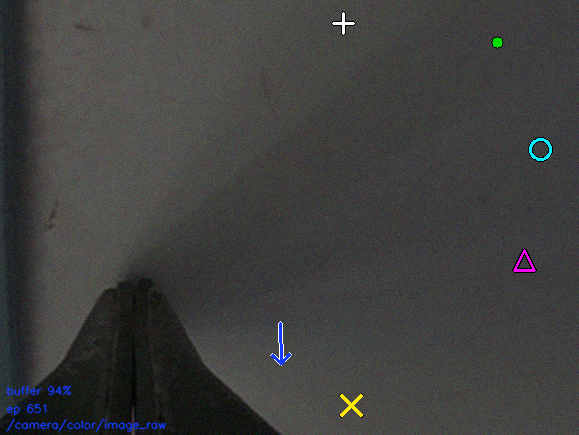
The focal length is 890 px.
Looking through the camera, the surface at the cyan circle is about thirteen centimetres away.
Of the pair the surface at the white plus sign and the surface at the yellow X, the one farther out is the surface at the yellow X.
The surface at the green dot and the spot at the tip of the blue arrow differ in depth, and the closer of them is the surface at the green dot.
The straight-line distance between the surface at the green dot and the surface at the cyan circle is two centimetres.
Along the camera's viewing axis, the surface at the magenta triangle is fourteen centimetres out.
